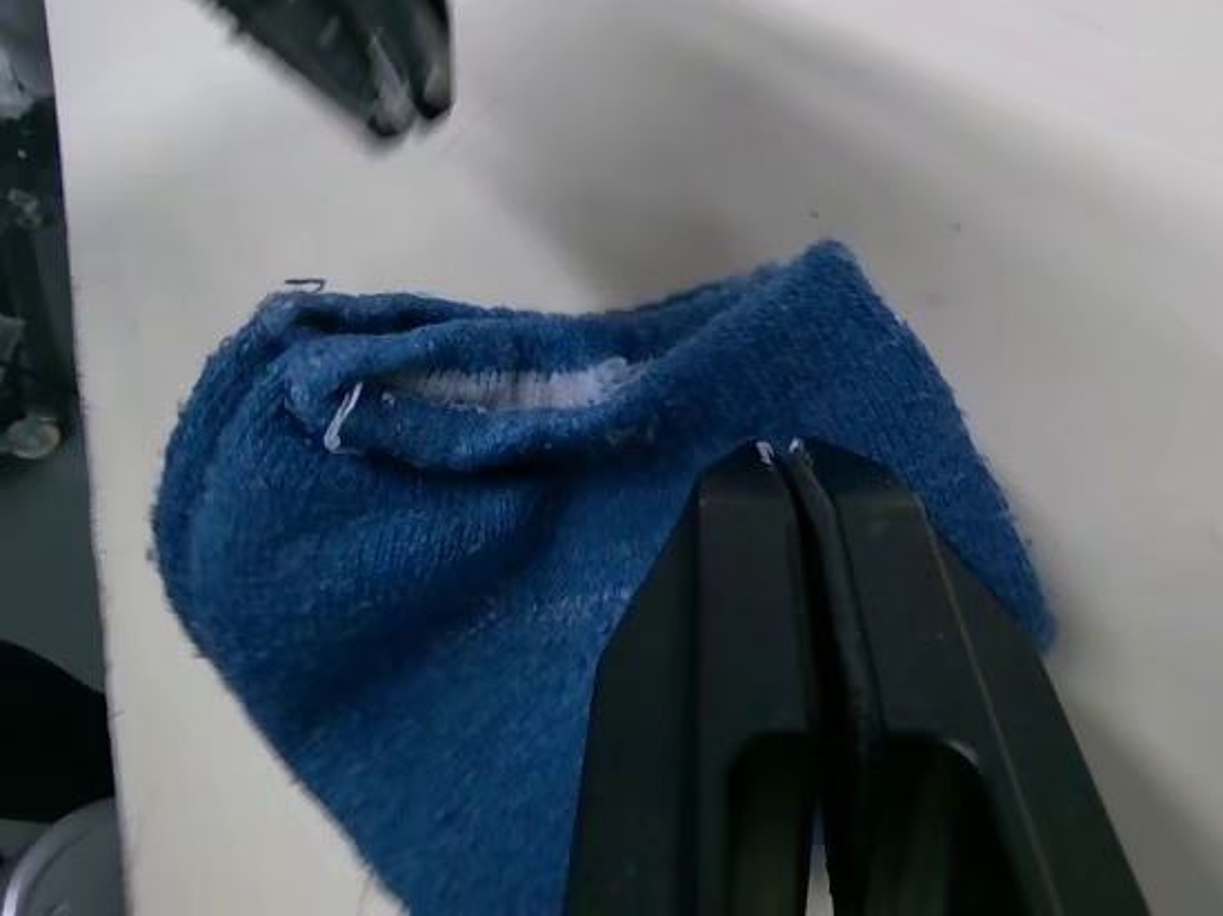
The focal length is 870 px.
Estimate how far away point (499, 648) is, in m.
0.100
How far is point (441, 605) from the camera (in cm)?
10.0
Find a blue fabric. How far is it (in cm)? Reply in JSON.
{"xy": [408, 594], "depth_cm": 9.7}
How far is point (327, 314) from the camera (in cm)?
10.9
